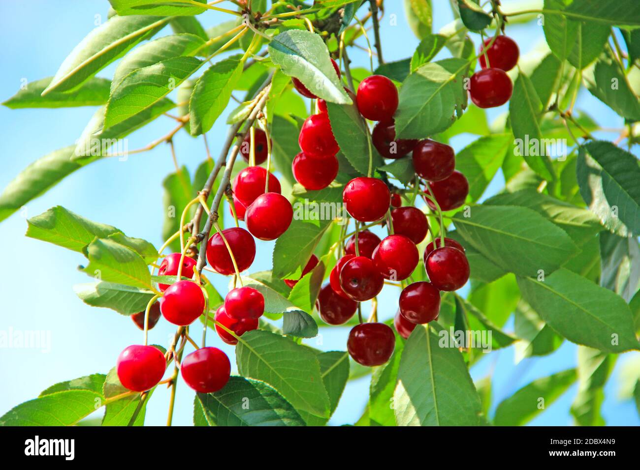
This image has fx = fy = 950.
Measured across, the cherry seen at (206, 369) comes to 2.0 centimeters.
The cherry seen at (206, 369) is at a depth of 38.2 centimeters.
